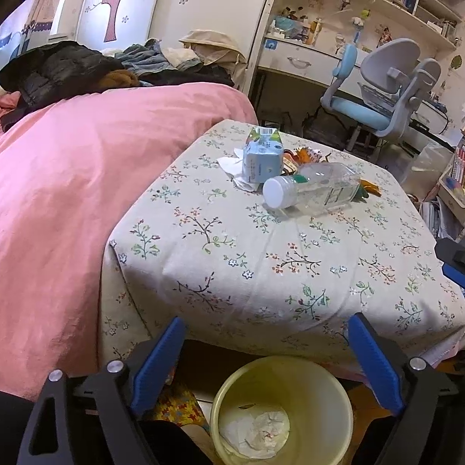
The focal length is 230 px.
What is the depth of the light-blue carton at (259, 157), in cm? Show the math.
Physical size: about 5.2 cm
Edges: (242, 157), (283, 159)
Size in pixels = sqrt((283 - 242)^2 + (159 - 157)^2) = 41 px
Depth = focal length * physical size / size in pixels = 230 * 5.2 / 41 = 29.2 cm
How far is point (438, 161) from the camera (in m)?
0.812
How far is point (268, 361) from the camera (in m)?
0.319
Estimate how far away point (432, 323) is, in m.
0.232
